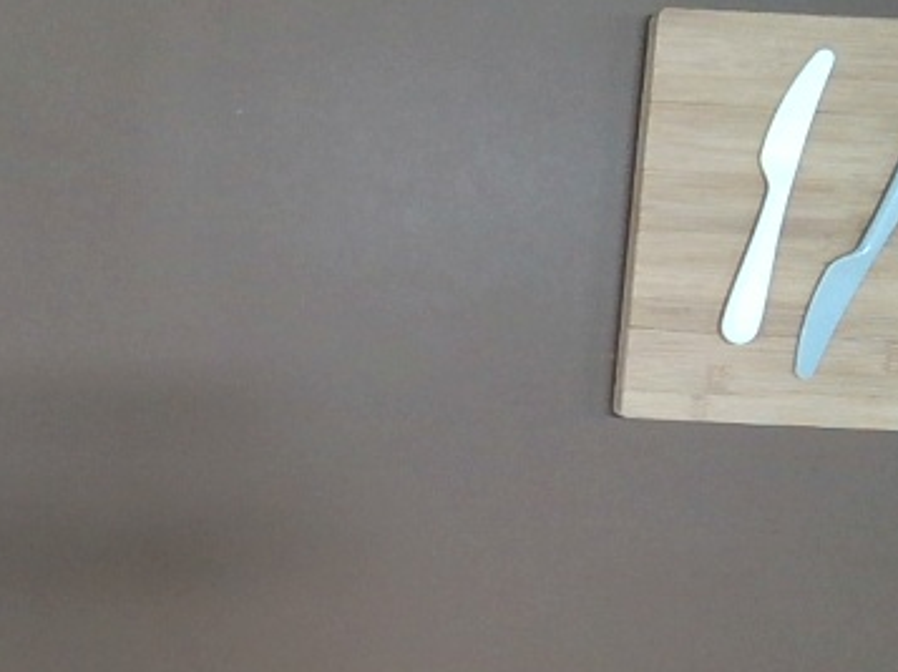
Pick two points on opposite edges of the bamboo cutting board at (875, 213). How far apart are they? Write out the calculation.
True span ≈ 24.0 cm
Opposite edges: (865, 426), (885, 21)
Span in the image = √((885 − 865)² + (426 − 21)²) = 405 px
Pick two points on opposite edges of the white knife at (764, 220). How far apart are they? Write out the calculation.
True span ≈ 16.9 cm
Opposite edges: (731, 340), (810, 59)
Span in the image = √((810 − 731)² + (340 − 59)²) = 292 px
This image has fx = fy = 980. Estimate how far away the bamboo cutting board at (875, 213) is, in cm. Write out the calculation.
Depth = focal length × true span ÷ span in the image = 980 × 24.0 ÷ 405 = 58.1 cm
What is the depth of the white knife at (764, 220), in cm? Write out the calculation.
Depth = focal length × true span ÷ span in the image = 980 × 16.9 ÷ 292 = 56.7 cm
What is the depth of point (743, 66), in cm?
56.6
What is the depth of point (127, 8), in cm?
56.8
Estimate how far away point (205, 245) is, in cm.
59.2
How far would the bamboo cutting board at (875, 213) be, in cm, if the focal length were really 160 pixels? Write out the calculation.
Depth = focal length × true span ÷ span in the image = 160 × 24.0 ÷ 405 = 9.5 cm
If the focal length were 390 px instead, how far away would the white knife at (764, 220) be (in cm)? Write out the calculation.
Depth = focal length × true span ÷ span in the image = 390 × 16.9 ÷ 292 = 22.6 cm
